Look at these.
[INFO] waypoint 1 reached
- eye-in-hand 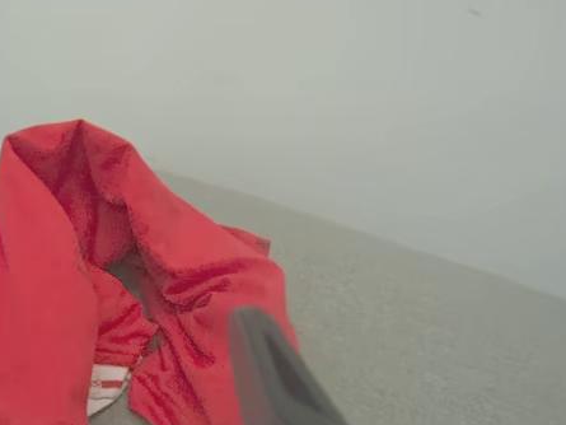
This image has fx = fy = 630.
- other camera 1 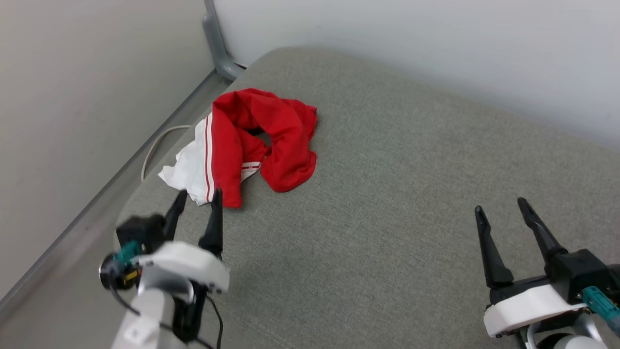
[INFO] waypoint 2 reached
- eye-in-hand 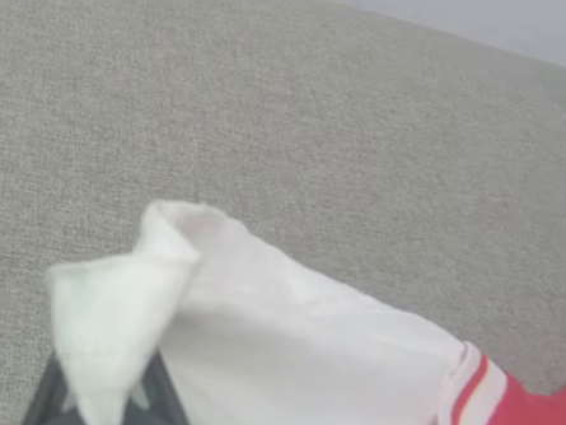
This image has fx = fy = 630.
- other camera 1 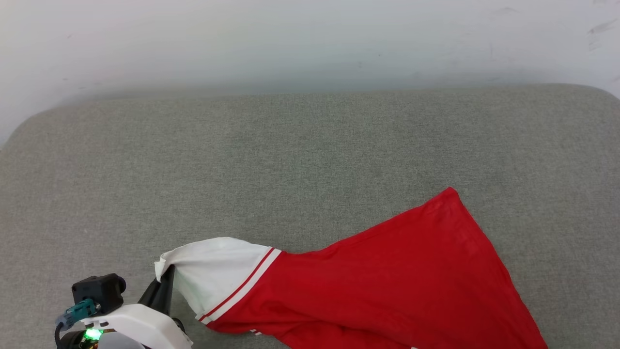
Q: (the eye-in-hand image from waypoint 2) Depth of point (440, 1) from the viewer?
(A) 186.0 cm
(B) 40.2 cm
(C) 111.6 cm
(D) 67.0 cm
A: (D) 67.0 cm
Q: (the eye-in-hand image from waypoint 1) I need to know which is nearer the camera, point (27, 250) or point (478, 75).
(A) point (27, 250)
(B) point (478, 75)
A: (A) point (27, 250)
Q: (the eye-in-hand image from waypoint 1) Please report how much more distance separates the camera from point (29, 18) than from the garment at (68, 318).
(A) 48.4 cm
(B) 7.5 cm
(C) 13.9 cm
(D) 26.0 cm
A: (A) 48.4 cm
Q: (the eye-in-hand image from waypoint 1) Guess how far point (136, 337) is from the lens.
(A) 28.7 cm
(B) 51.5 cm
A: (A) 28.7 cm
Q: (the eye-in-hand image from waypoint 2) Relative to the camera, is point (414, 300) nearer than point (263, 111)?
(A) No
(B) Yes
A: (B) Yes
